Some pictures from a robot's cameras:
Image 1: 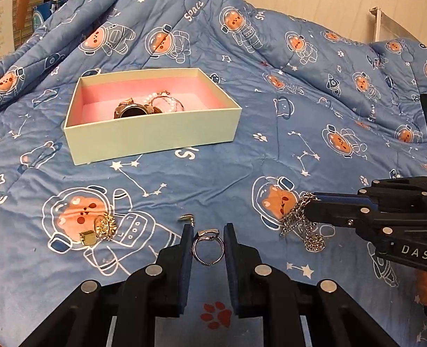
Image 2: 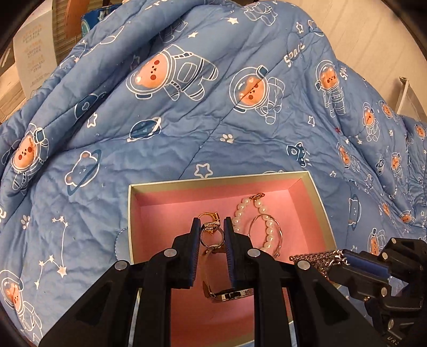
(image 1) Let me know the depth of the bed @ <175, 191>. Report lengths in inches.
7.9

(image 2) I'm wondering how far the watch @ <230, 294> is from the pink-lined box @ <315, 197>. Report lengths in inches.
5.6

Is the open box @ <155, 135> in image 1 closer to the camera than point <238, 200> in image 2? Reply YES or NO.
NO

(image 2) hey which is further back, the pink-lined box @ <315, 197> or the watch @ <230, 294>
pink-lined box

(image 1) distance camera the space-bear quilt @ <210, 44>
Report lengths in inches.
17.7

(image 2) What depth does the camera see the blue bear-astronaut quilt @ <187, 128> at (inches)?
8.8

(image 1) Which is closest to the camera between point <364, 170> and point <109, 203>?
point <109, 203>

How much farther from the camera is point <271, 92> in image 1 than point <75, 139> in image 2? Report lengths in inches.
10.3

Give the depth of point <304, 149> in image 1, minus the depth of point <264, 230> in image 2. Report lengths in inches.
5.2

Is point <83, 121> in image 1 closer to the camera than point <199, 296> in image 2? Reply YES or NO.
NO

